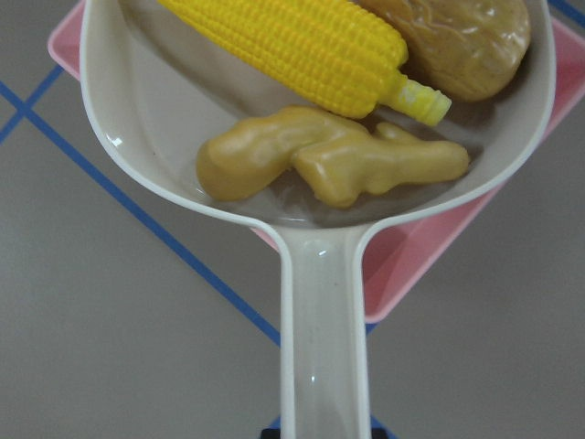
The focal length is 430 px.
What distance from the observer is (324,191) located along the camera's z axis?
185 millimetres

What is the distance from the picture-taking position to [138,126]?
0.21 metres

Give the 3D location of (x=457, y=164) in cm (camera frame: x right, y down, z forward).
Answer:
(7.3, -2.6, 18.9)

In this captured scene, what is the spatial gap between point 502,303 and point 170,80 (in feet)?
1.05

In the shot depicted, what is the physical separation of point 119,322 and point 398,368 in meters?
0.26

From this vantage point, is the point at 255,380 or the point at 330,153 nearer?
the point at 330,153

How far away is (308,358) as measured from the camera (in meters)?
0.14

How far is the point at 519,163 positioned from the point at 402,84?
0.06 m

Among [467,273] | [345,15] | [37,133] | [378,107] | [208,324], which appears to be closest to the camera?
[345,15]

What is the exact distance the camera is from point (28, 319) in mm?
415

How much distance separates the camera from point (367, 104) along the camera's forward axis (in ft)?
0.61

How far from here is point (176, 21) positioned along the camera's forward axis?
224 millimetres

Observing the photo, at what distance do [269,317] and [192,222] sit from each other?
0.12 meters

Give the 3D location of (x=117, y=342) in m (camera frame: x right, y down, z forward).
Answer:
(-0.167, 0.115, 0.405)

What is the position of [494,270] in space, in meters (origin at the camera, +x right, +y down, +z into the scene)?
(0.175, 0.042, 0.370)

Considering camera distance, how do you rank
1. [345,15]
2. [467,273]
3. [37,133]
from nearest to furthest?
1. [345,15]
2. [467,273]
3. [37,133]

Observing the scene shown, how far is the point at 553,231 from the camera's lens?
14.46 inches

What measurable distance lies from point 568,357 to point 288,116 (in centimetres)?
33.6

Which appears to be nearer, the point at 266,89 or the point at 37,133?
the point at 266,89

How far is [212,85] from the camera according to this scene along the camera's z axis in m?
0.23

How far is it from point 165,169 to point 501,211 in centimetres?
29.4

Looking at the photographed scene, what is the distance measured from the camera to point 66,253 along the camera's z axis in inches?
16.32

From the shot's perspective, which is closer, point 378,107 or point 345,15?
point 345,15
